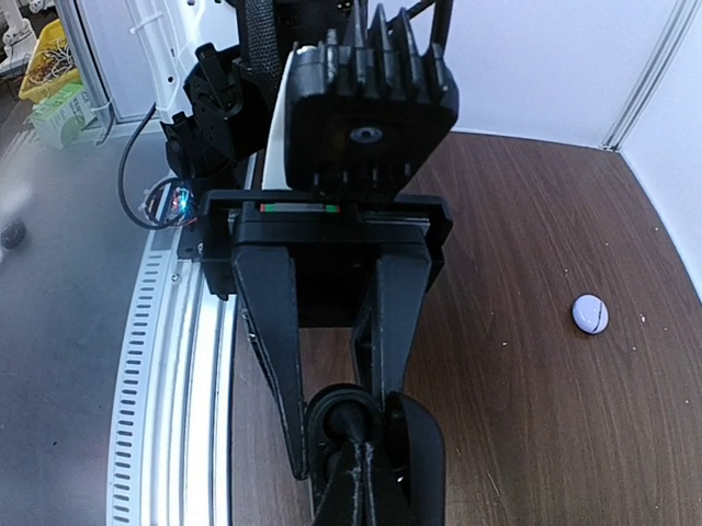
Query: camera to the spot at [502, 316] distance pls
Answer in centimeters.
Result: 39.9 cm
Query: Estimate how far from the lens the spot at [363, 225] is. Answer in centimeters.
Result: 13.6 cm
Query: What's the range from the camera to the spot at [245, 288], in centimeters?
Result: 11.8 cm
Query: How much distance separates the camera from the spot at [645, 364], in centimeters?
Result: 37.0 cm
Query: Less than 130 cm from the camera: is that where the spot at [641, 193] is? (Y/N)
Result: Y
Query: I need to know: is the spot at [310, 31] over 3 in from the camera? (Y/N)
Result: Y
